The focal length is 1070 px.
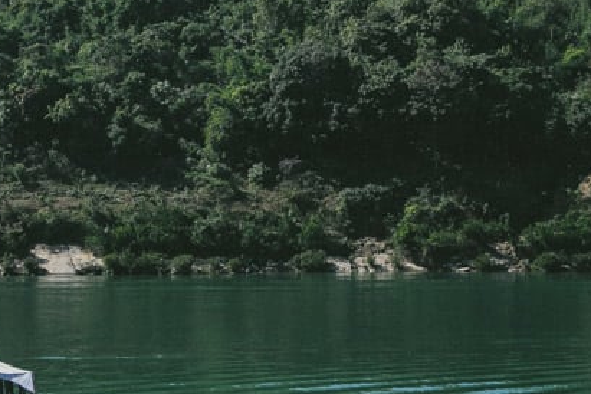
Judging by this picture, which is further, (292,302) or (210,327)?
(292,302)

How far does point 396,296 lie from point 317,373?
3028cm

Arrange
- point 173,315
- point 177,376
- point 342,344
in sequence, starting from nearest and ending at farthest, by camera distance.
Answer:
point 177,376 → point 342,344 → point 173,315

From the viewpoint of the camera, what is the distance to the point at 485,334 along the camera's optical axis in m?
48.5

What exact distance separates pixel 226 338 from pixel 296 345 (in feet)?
13.1

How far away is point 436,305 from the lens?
61466 millimetres

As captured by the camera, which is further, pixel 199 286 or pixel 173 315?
pixel 199 286

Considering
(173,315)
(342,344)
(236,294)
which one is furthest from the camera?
(236,294)

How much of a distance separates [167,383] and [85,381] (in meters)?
2.88

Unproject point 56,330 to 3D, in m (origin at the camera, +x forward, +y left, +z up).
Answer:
(50.57, 11.23, -6.26)

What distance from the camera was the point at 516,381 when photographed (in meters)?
35.7

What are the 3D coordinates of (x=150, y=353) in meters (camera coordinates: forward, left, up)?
(43.00, 5.81, -6.24)

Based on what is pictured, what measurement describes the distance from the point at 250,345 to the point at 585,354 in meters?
13.4

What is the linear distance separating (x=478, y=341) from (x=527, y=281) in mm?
35089

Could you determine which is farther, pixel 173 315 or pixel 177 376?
pixel 173 315

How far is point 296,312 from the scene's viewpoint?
5784 cm

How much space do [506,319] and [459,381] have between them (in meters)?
18.7

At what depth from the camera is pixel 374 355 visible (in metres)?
41.9

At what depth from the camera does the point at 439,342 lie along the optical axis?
45721 mm

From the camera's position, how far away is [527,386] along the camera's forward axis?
34.8 metres

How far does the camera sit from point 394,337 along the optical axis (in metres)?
47.6

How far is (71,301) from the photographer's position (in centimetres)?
6560

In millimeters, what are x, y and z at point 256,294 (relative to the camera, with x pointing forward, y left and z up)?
(69960, 2530, -6342)
